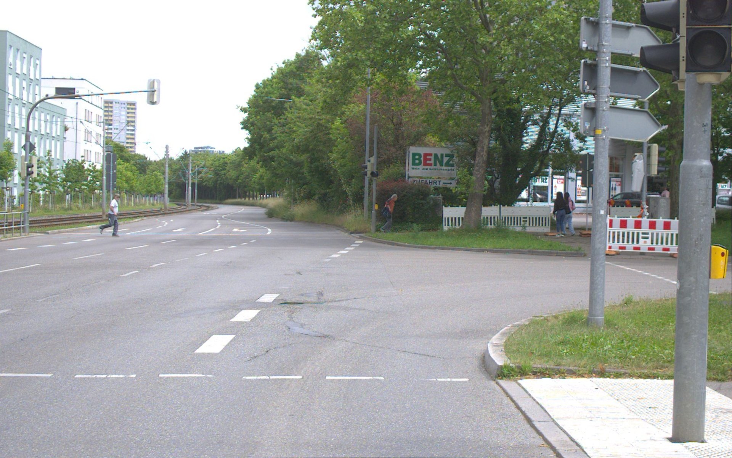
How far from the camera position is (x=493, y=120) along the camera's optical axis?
4665cm

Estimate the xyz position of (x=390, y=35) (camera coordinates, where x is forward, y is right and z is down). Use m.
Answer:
(45.01, 0.94, -6.46)

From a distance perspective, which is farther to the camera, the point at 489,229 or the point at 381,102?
the point at 381,102

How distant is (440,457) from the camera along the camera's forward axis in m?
7.88

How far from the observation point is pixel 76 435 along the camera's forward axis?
8.47m

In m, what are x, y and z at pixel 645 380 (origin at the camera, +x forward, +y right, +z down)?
(10.93, 2.36, 1.29)

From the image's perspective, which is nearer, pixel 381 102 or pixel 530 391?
pixel 530 391

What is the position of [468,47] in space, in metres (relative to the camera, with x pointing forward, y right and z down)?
(50.97, 4.09, -6.85)

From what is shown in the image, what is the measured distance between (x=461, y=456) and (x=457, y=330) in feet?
23.3

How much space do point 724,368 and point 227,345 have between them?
5011 mm

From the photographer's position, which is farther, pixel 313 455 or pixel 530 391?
pixel 530 391

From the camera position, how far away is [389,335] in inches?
571

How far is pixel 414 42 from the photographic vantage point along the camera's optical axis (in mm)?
46326

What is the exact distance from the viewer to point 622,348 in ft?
39.4

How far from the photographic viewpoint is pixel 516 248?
125 feet

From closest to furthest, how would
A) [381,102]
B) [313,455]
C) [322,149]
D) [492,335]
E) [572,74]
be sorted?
1. [313,455]
2. [492,335]
3. [572,74]
4. [381,102]
5. [322,149]

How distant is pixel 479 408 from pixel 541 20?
31.7m

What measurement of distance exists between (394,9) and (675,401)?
33769mm

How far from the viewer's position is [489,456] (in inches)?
311

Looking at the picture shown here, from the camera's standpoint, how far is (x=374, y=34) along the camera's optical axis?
42.4 m

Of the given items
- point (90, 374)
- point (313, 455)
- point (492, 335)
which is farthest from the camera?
point (492, 335)

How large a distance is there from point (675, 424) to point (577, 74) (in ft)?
122

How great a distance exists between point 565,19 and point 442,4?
5.16 metres
